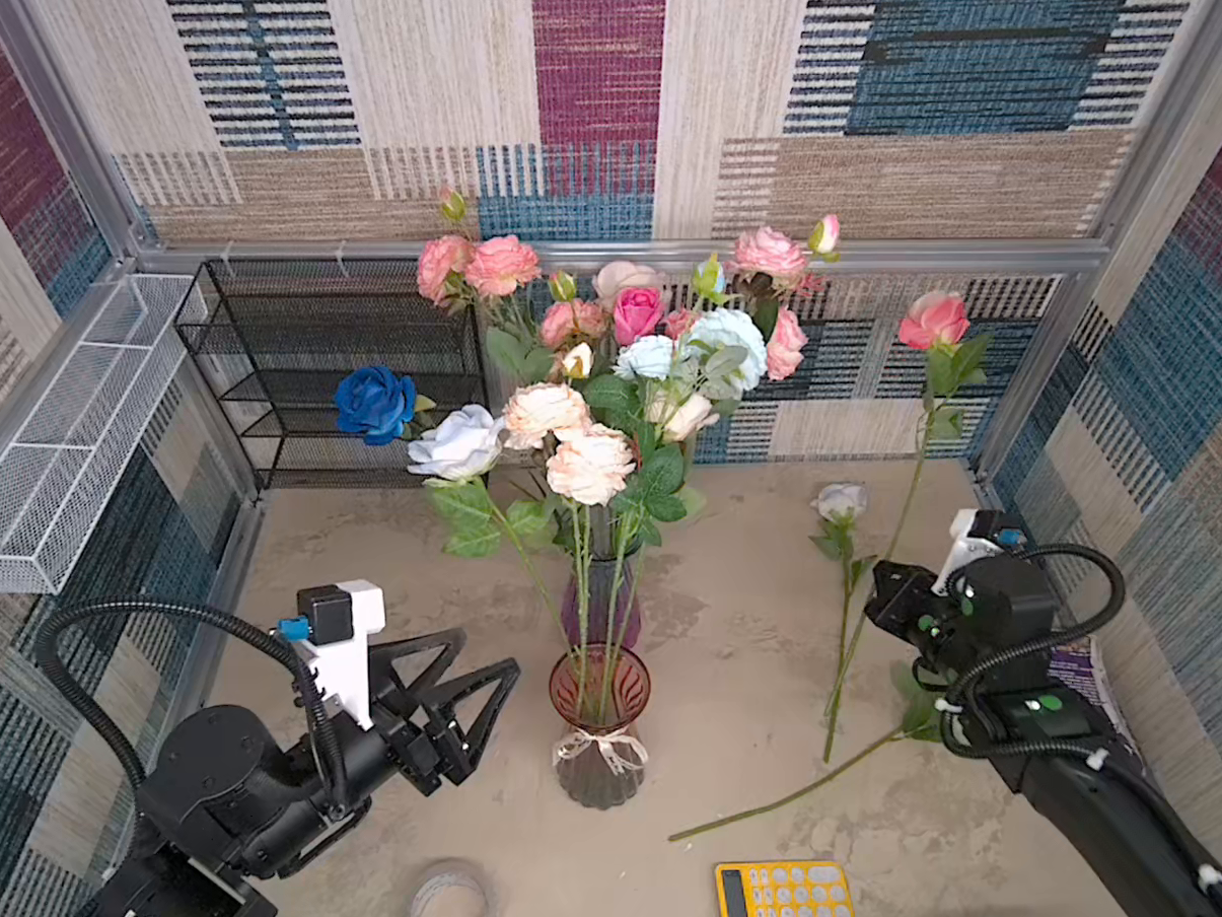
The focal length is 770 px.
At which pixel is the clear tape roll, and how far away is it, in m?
(440, 872), 0.801 m
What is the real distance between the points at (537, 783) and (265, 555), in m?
0.541
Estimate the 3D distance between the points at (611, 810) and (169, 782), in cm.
56.7
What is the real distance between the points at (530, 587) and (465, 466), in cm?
46.7
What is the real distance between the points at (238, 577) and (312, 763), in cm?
73.3
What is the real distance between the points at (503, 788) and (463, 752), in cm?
42.1
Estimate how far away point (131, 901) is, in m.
0.432
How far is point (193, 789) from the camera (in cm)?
40.4
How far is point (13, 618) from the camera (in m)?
0.756
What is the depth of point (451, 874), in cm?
80.1
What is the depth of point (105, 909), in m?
0.433
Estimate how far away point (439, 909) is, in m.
0.814
